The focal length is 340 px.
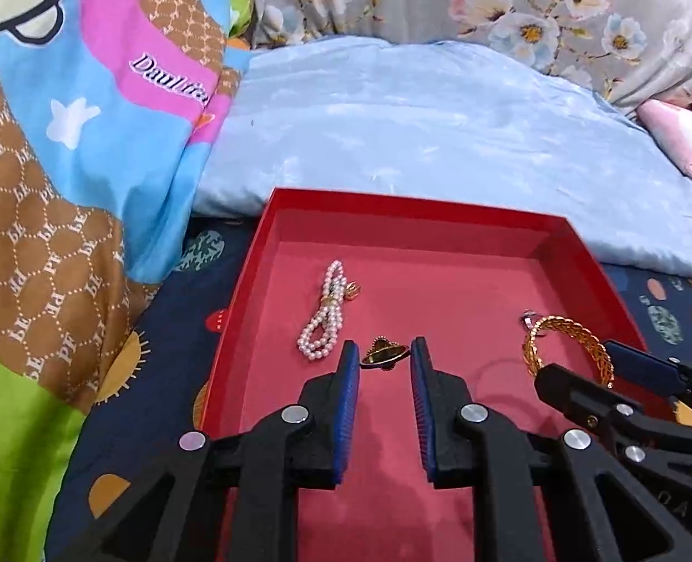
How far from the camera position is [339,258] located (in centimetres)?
25.3

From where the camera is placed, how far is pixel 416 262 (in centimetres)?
25.5

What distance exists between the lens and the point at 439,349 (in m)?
0.21

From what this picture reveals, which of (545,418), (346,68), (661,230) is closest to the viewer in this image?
(545,418)

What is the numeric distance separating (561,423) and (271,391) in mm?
174

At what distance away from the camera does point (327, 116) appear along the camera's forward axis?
14.35 inches

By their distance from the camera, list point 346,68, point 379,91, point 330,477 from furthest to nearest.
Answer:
point 346,68 → point 379,91 → point 330,477

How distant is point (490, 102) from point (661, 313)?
479mm

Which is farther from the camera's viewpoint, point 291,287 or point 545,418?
point 291,287

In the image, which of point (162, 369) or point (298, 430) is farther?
point (162, 369)

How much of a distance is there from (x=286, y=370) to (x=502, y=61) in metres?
0.98

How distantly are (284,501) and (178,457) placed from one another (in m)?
0.03

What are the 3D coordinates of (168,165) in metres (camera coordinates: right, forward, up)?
(-0.147, 0.241, 0.091)

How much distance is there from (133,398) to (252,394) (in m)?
0.08

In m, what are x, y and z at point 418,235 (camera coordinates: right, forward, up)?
(0.055, 0.256, 0.035)

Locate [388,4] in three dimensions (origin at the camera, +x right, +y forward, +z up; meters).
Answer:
(0.095, 0.707, 0.759)

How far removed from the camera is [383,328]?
21.4 centimetres

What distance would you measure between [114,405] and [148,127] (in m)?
0.23

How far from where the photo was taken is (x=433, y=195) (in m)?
0.27

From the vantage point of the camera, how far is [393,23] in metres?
0.76

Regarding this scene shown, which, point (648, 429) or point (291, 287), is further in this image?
point (291, 287)

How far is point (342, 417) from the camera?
0.266 feet

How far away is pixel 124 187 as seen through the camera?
199 millimetres
